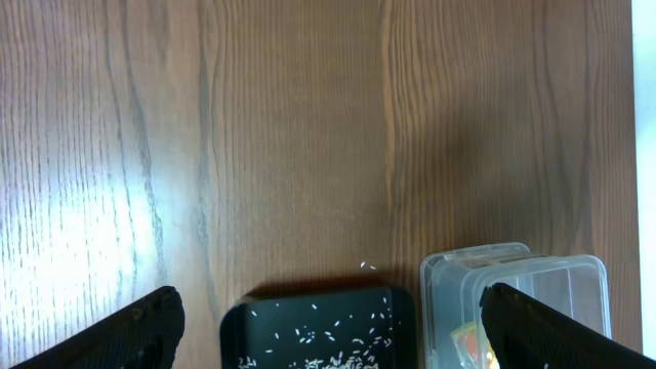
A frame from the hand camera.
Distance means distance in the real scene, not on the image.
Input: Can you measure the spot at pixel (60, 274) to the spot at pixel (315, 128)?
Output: 279 mm.
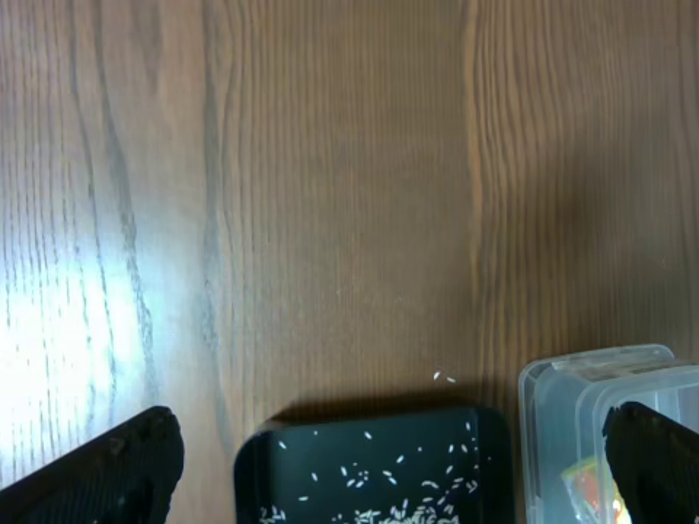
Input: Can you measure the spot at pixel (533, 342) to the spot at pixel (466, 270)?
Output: 82 mm.
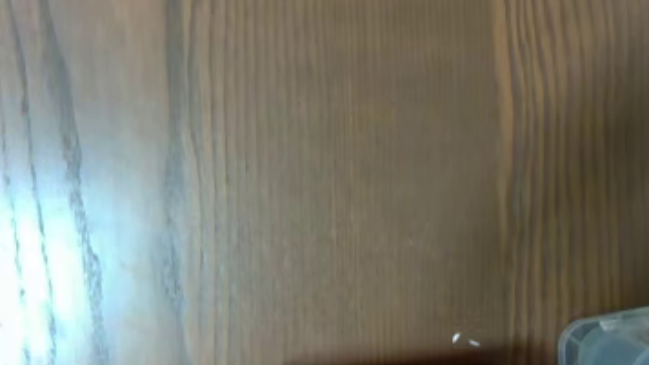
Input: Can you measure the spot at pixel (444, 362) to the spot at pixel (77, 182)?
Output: 236 mm.
